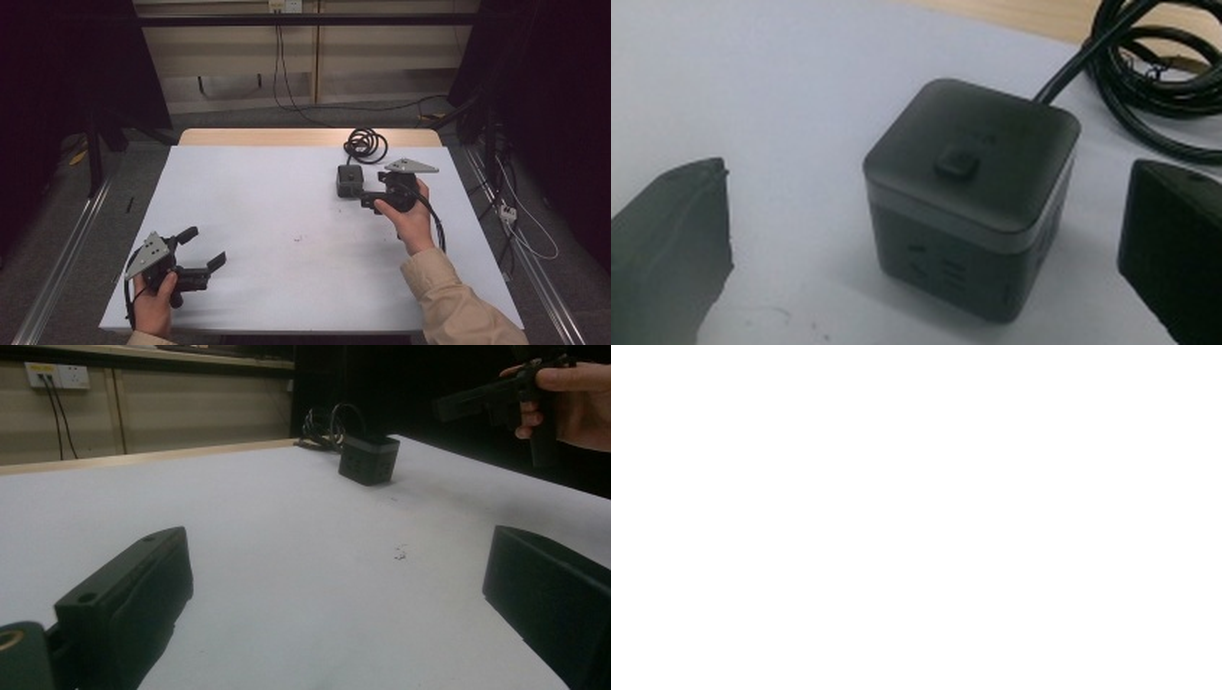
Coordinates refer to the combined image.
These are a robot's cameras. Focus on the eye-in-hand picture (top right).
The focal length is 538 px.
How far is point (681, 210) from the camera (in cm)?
7.8
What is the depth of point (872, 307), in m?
0.204
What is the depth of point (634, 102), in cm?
31.2
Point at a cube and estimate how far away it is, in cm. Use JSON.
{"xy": [971, 193], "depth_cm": 16.5}
